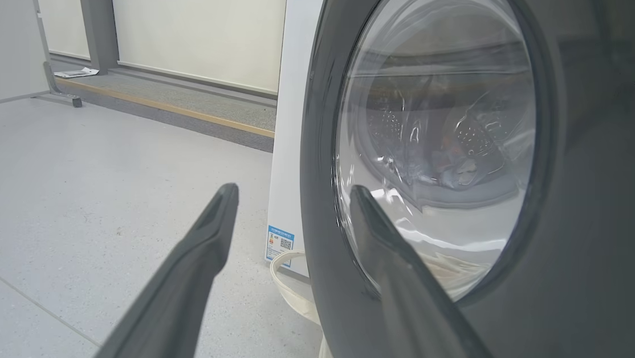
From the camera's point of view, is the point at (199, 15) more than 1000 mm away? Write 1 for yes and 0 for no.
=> 1
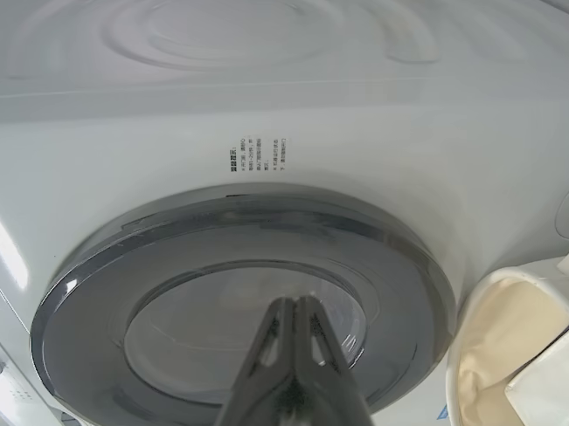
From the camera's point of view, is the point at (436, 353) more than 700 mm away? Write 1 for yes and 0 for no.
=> 0
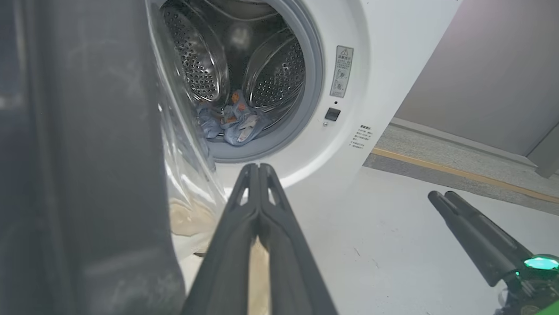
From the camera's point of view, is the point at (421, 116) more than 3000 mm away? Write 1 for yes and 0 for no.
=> 0
